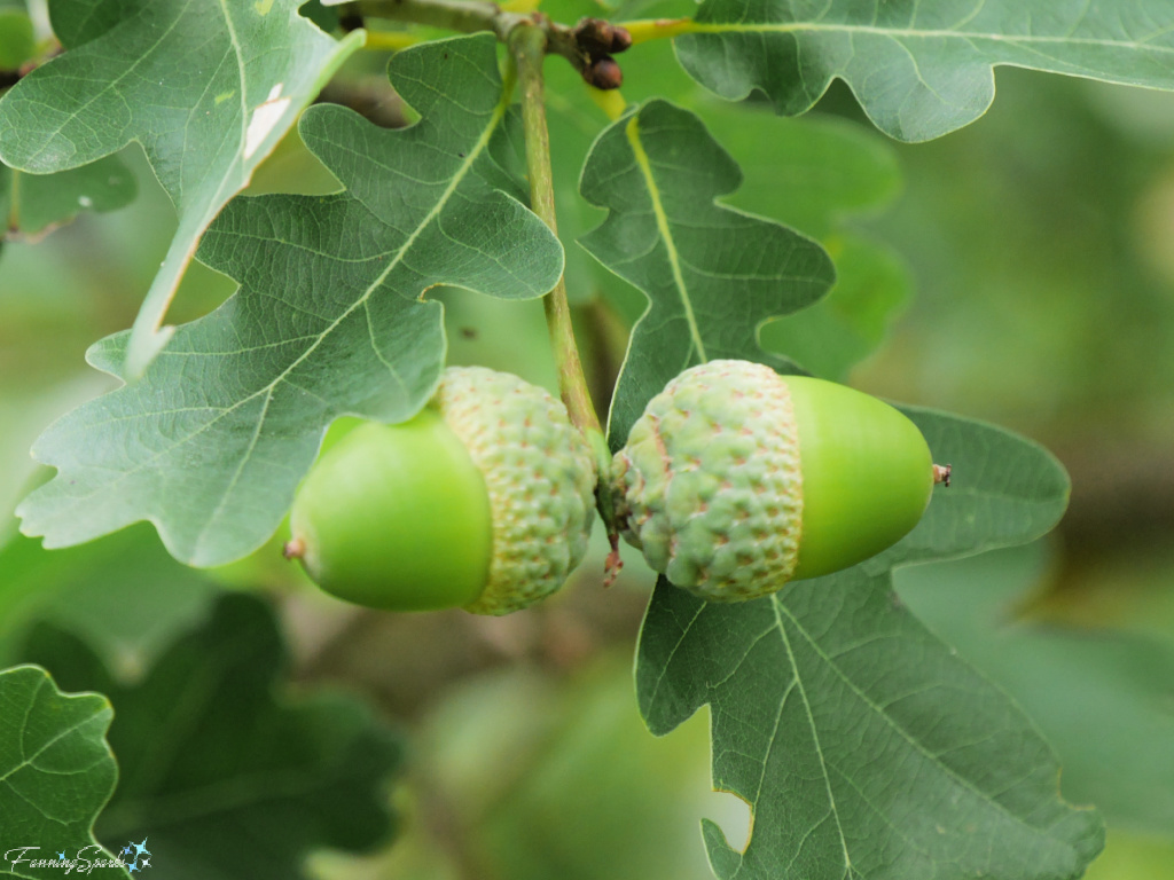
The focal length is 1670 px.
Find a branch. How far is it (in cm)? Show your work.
Pixel: (556, 301)
Opposite edges: (519, 30), (613, 579)
Size in pixels = √((613 − 519)² + (579 − 30)²) = 557 px
True size ≈ 4.8 cm
Depth = focal length × true size / size in pixels = 1670 × 4.8 / 557 = 14.4 cm
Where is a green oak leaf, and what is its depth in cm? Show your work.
Pixel: (308, 321)
Opposite edges: (60, 545), (506, 86)
Size in pixels = √((506 − 60)² + (545 − 86)²) = 640 px
True size ≈ 5.3 cm
Depth = focal length × true size / size in pixels = 1670 × 5.3 / 640 = 13.8 cm
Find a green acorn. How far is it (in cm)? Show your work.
Pixel: (766, 480)
Opposite edges: (616, 487), (946, 469)
Size in pixels = √((946 − 616)² + (487 − 469)²) = 330 px
True size ≈ 2.7 cm
Depth = focal length × true size / size in pixels = 1670 × 2.7 / 330 = 13.7 cm
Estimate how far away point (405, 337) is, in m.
0.136
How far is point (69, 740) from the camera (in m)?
0.140
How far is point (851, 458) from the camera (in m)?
0.134
